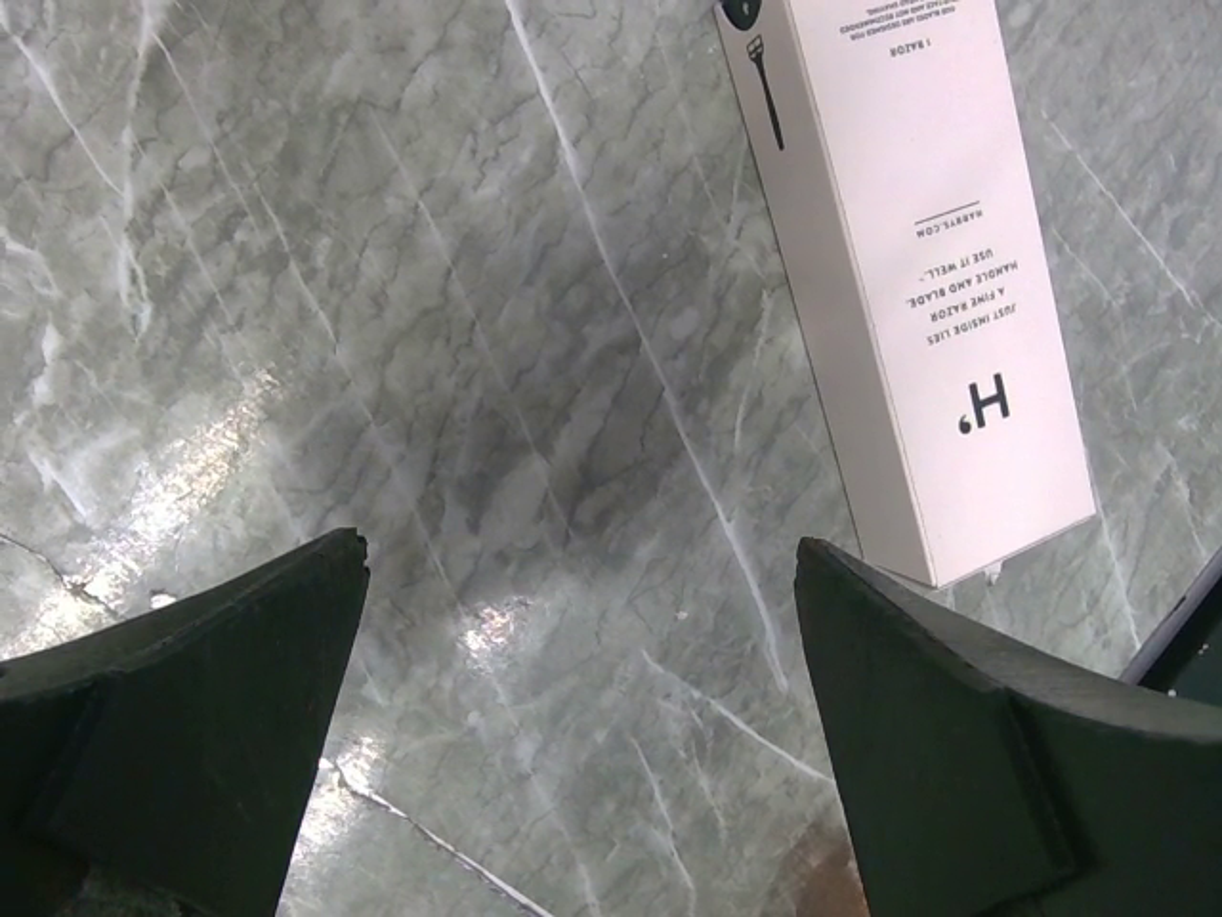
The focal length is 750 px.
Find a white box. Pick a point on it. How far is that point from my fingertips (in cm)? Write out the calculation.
Where the fingertips would meet: pixel (578, 552), depth ~ 14.9 cm
White box: pixel (884, 134), depth ~ 17.9 cm
Ahead = object depth - fingertip depth = 17.9 - 14.9 = 3.0 cm
Right of the fingertips ~ 7.3 cm
Down from the fingertips ~ -9.7 cm
Distance = sqrt(ahead**2 + right**2 + down**2) = sqrt(3.0**2 + 7.3**2 + (-9.7)**2) = 12.5 cm
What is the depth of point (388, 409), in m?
0.190
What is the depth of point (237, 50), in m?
0.172
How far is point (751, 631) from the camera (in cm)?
22.5
